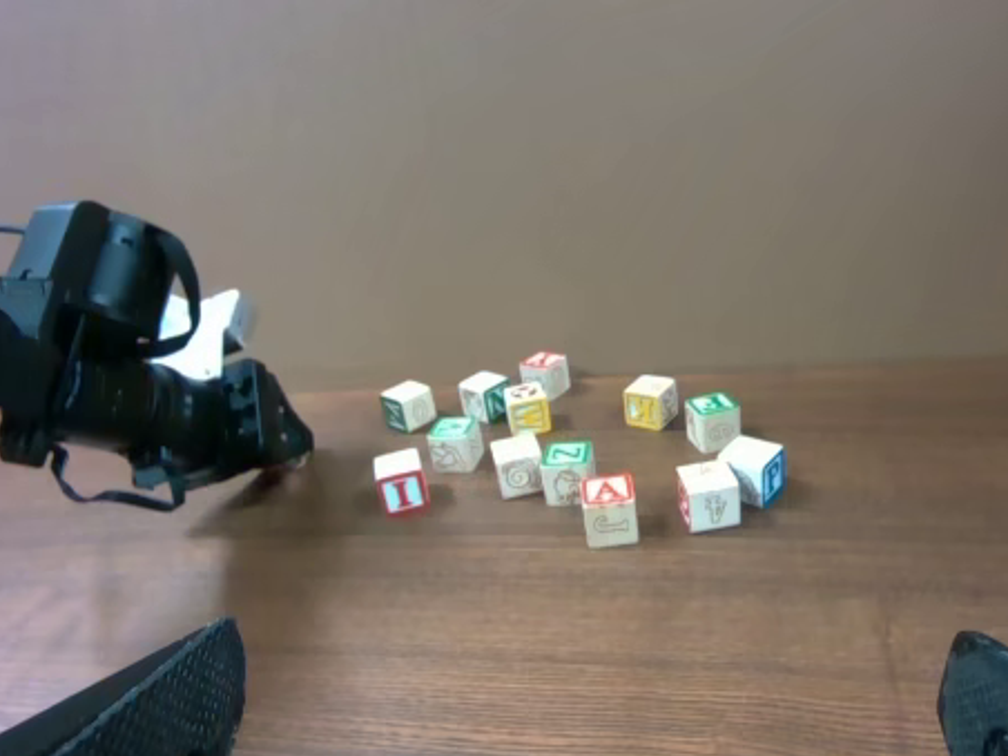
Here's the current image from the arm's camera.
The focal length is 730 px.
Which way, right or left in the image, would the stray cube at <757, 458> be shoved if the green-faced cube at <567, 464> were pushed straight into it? Right
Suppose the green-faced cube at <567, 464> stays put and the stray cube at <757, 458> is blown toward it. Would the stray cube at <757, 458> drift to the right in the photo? No
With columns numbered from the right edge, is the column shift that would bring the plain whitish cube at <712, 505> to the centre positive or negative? Positive
